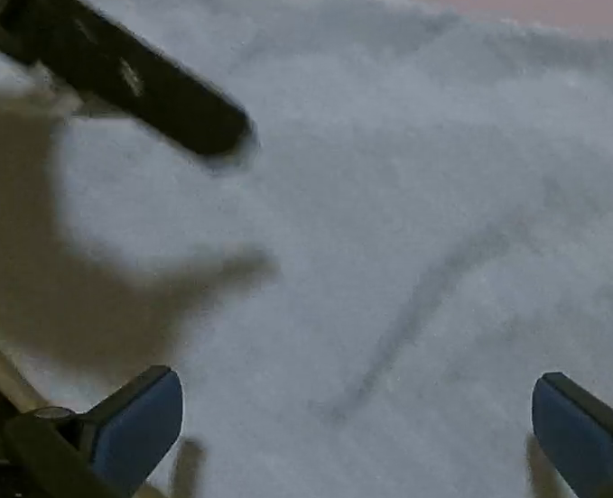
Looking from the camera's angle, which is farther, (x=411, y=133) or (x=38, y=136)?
(x=38, y=136)

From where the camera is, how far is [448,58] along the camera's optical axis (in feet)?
0.828

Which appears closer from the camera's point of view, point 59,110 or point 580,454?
point 580,454

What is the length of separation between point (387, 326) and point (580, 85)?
0.123m

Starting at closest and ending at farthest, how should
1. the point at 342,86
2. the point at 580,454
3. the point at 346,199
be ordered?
1. the point at 580,454
2. the point at 346,199
3. the point at 342,86

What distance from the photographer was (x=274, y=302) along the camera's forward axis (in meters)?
0.204

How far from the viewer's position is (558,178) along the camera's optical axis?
0.688 ft

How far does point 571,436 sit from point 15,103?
10.57 inches

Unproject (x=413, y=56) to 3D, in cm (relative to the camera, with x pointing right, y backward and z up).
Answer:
(4.2, -25.7, 7.6)

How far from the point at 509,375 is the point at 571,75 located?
0.126 m

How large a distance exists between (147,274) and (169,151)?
5.4 centimetres

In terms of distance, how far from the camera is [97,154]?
0.253 metres

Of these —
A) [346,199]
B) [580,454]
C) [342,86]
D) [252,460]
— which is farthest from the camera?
[342,86]

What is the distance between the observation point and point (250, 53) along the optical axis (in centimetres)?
27.4

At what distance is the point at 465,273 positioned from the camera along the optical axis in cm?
19.7

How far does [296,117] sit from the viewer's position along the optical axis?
246mm

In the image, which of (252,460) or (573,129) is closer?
(252,460)

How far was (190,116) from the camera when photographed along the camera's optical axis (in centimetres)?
16.6

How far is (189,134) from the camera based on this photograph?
167 millimetres

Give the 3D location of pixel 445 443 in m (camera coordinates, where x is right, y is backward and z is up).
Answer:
(0.036, -0.170, -0.052)

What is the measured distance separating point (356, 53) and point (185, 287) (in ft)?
0.393

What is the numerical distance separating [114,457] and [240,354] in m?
0.088

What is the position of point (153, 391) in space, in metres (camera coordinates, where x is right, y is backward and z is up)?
(-0.029, -0.124, -0.027)
